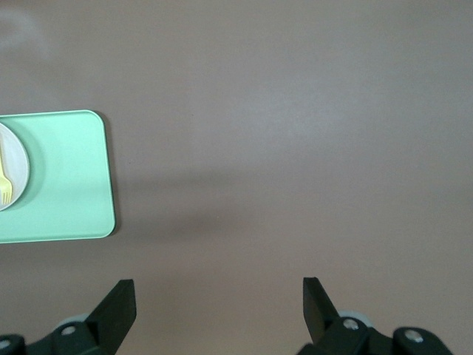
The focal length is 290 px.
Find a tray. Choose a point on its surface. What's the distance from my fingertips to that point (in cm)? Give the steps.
Where the fingertips would meet: at (219, 282), depth ≈ 16.4 cm
Tray: at (66, 200), depth ≈ 59.8 cm
Ahead = object depth - fingertip depth = 59.8 - 16.4 = 43.4 cm
Right of the fingertips ≈ -35.0 cm
Down from the fingertips ≈ -1.5 cm
Straight-line distance = √(ahead² + right² + down²) = √(43.4² + (-35.0)² + (-1.5)²) = 55.8 cm
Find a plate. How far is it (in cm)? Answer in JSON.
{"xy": [15, 163], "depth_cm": 58.6}
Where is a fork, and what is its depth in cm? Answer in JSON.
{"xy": [5, 184], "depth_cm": 58.8}
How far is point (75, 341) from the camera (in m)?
0.097
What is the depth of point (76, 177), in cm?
59.1
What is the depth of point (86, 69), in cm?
56.7
